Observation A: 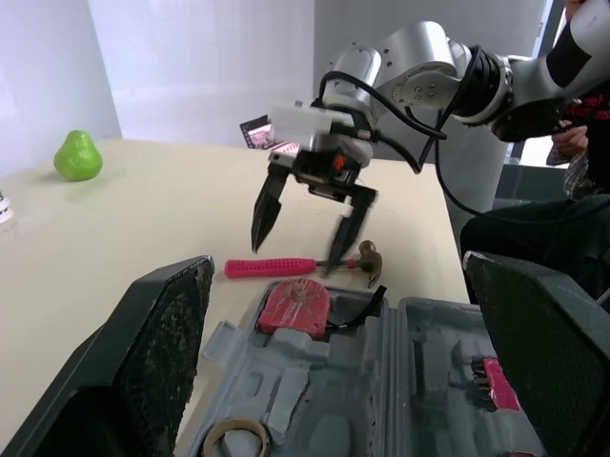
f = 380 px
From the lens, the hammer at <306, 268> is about 41 cm away.
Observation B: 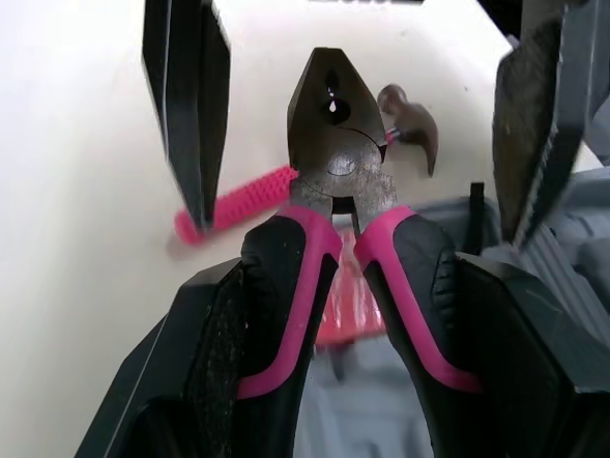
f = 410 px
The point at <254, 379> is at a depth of 7 cm.
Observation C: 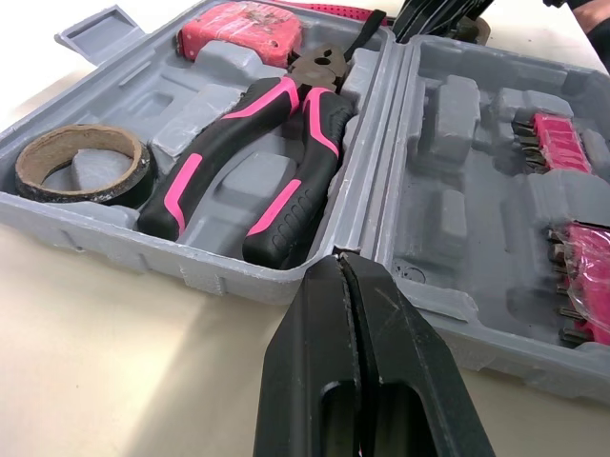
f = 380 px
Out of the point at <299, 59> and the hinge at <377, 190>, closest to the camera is the hinge at <377, 190>.
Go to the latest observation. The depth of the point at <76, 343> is 11 cm.
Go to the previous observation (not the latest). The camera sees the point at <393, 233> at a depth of 9 cm.
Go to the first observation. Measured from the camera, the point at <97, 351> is 6 cm away.
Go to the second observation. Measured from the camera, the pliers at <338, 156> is 11 cm away.
